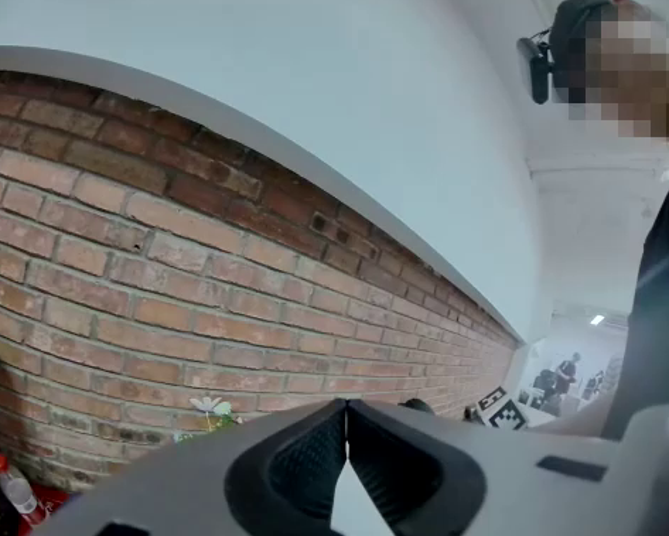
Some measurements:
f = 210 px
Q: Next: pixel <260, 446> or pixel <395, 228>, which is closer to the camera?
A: pixel <260, 446>
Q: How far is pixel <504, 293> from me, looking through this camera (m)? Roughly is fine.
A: 1.06
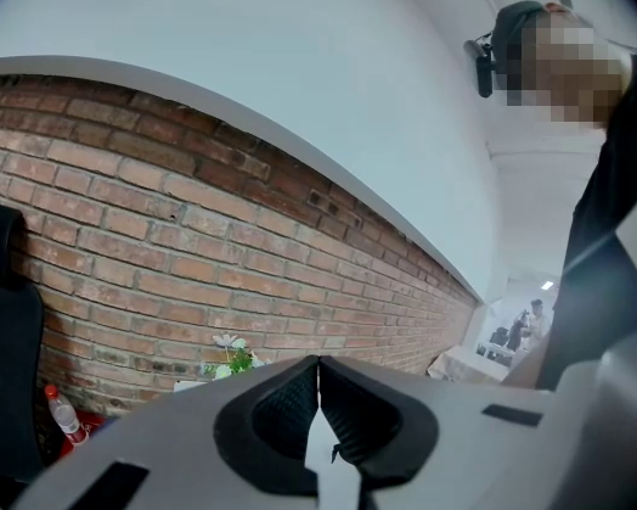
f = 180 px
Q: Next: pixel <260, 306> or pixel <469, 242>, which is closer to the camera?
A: pixel <260, 306>
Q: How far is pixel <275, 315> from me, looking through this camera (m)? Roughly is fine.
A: 0.54
